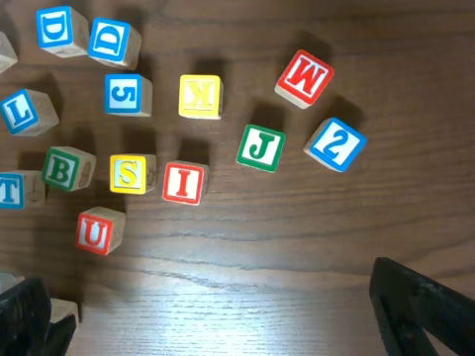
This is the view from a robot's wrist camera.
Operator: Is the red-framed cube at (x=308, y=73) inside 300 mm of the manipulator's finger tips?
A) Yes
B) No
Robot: A
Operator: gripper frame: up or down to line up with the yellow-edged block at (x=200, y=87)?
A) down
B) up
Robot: B
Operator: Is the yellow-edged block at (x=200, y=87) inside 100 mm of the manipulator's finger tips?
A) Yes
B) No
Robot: B
